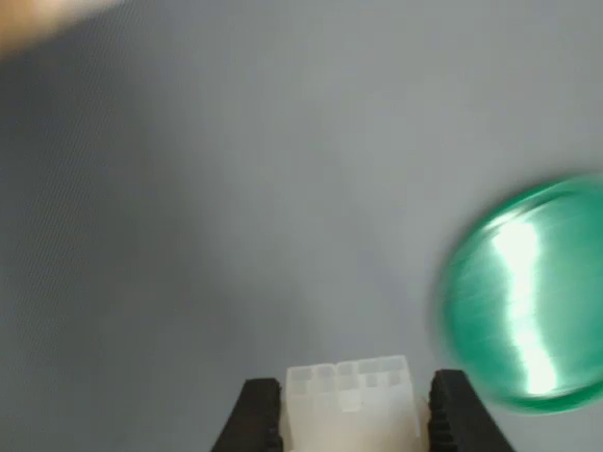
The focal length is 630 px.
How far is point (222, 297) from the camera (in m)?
0.230
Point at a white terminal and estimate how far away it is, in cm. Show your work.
Position in the image: (352, 440)
Opposite edges: (284, 440), (420, 425)
Span in pixels = √((420 − 284)² + (440 − 425)²) = 137 px
True span ≈ 2.5 cm
Depth = focal length × true span ÷ span in pixels = 630 × 2.5 ÷ 137 = 11.5 cm
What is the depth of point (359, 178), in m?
0.226
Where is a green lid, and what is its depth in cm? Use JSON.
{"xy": [551, 280], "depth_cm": 24.7}
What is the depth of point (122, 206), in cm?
21.6
